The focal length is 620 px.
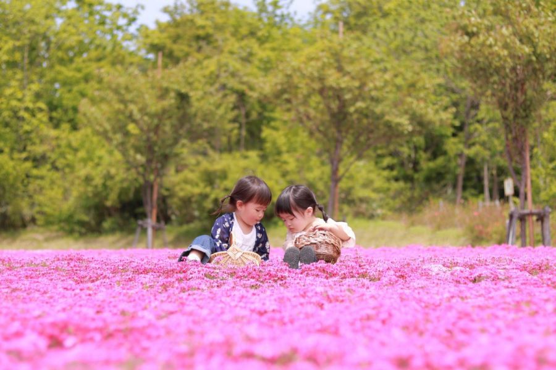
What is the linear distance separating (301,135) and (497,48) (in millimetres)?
15813

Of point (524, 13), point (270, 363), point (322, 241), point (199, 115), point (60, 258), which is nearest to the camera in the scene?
point (270, 363)

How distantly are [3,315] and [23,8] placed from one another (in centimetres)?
3259

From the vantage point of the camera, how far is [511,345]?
11.1 feet

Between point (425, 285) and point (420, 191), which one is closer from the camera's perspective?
point (425, 285)

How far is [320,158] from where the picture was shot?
30.6 m

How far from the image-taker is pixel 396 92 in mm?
27094

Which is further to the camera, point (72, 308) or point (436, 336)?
point (72, 308)

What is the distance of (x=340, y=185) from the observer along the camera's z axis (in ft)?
98.4

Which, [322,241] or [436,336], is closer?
[436,336]

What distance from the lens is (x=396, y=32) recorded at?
116 ft

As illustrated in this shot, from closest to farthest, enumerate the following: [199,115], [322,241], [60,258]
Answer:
[322,241] < [60,258] < [199,115]

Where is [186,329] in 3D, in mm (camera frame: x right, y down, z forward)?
(-616, 979, 4184)

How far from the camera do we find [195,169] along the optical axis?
29.4 m

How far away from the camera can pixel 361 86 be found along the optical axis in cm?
2364

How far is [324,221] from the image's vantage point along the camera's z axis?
30.1 ft

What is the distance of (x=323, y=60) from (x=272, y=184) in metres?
7.38

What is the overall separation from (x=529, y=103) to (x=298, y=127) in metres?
13.7

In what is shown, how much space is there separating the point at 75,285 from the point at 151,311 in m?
2.28

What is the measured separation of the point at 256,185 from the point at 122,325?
15.4 feet

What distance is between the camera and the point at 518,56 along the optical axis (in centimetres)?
1673

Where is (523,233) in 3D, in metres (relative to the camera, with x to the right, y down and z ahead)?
(6.60, 1.30, 16.64)

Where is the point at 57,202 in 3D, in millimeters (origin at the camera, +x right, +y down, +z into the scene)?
(-11061, 882, 31016)
